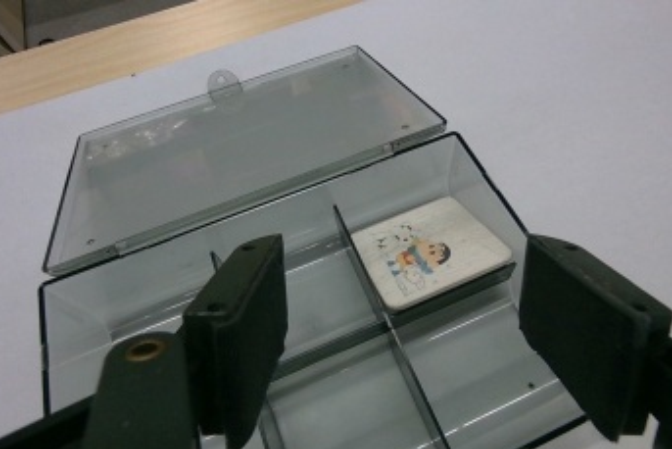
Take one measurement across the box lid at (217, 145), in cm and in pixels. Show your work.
Actual span ≈ 18.3 cm
Edges: (61, 203), (396, 80)
Apparent span = sqrt((396 - 61)^2 + (203 - 80)^2) = 357 px
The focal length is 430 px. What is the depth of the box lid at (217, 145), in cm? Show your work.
Distance from the camera = focal length * actual span / apparent span = 430 * 18.3 / 357 = 22.0 cm
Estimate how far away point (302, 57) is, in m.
0.288
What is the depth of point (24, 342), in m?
0.199
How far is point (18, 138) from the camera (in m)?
0.262
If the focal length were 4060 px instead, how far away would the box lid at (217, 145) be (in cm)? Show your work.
Distance from the camera = focal length * actual span / apparent span = 4060 * 18.3 / 357 = 208.1 cm
